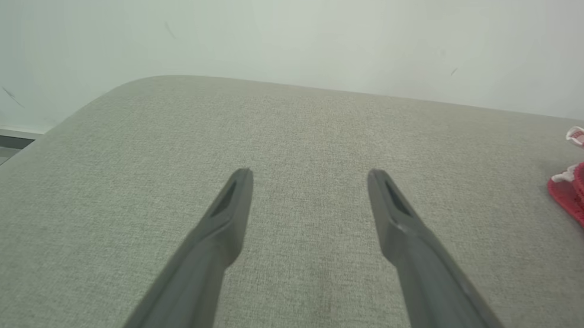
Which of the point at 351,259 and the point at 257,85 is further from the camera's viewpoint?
the point at 257,85

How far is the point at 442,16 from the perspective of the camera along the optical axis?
0.524 m

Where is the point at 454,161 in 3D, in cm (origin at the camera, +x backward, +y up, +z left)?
(-28.1, 0.3, -16.4)

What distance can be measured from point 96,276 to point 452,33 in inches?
25.52

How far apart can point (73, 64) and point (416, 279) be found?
84.3 centimetres

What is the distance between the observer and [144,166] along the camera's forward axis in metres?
0.265

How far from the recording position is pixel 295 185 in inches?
9.74

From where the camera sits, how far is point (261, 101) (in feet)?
1.245

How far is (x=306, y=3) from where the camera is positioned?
0.539m

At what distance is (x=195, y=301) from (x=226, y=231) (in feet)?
0.072

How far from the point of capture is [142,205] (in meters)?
0.227

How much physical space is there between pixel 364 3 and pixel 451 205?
0.446 meters

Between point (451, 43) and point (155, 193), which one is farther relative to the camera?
point (451, 43)

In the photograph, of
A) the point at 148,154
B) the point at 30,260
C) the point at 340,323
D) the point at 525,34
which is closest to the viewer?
the point at 340,323

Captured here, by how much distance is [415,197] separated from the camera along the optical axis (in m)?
0.238

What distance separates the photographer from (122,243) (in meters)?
0.200

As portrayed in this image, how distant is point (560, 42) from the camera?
20.44 inches

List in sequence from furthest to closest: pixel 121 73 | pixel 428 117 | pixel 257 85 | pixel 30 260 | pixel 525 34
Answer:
pixel 121 73 > pixel 525 34 > pixel 257 85 > pixel 428 117 > pixel 30 260

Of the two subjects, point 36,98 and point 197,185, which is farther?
point 36,98

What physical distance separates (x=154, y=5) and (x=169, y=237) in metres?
0.553

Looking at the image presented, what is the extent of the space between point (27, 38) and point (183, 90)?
537 millimetres

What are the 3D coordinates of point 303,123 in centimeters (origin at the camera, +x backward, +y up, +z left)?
(-32.8, 4.6, -1.3)

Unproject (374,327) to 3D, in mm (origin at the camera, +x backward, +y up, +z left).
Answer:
(-165, -97, -49)
